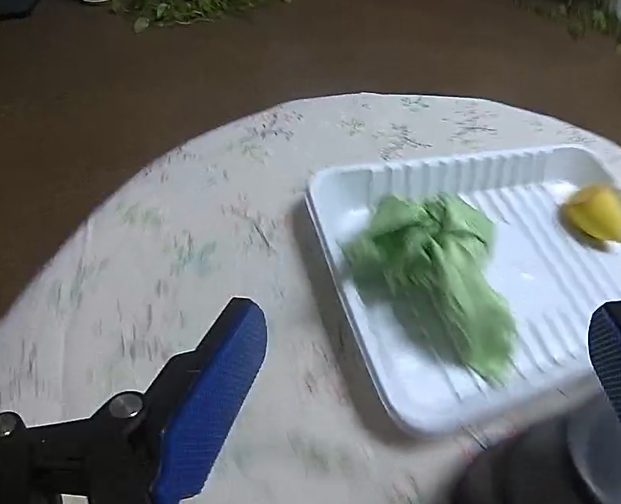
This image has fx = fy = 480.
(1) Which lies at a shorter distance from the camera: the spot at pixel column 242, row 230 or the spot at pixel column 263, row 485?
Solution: Checking the spot at pixel column 242, row 230 against the spot at pixel column 263, row 485, the one with less depth is the spot at pixel column 263, row 485.
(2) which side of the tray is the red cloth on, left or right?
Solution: The cloth in the tray is light green, not red, and it's on the left side.
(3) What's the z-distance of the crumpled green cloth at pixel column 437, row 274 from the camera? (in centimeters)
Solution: In camera coordinates, the crumpled green cloth at pixel column 437, row 274 has a depth of 27.6 cm.
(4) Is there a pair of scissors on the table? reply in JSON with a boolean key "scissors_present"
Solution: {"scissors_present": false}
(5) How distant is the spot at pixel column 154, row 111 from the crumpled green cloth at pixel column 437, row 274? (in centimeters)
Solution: Going straight from the crumpled green cloth at pixel column 437, row 274 to the spot at pixel column 154, row 111 covers 106.3 cm.
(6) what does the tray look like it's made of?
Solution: It looks like white plastic.
